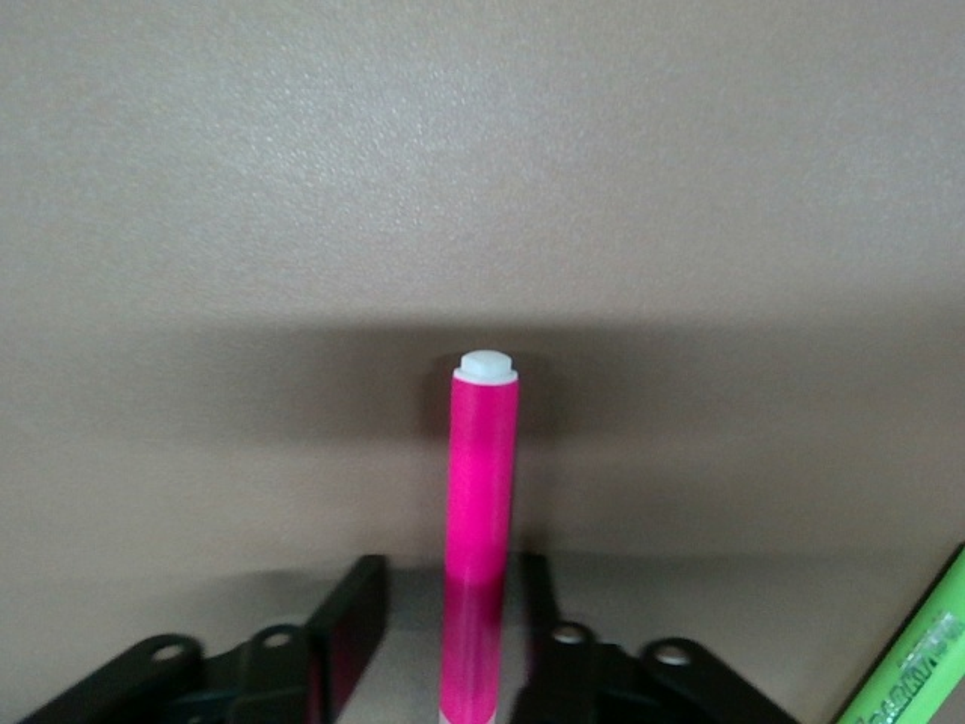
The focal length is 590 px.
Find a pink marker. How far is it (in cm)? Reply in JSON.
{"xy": [484, 380], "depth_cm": 12.1}
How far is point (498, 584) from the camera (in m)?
0.14
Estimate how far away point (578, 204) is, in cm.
13.1
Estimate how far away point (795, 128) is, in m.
0.13
